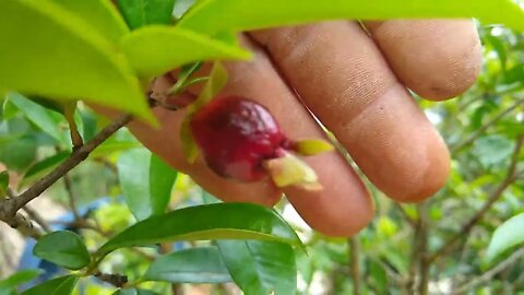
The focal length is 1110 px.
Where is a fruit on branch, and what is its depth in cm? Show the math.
Pixel: (251, 143)
Edge pixels: (192, 116), (316, 175)
Apparent size = sqrt((316 - 192)^2 + (175 - 116)^2) = 137 px
Real size ≈ 3.2 cm
Depth = focal length * real size / apparent size = 1110 * 3.2 / 137 = 25.9 cm
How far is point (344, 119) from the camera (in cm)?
33.1
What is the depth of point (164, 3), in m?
0.266
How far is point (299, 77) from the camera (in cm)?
33.3
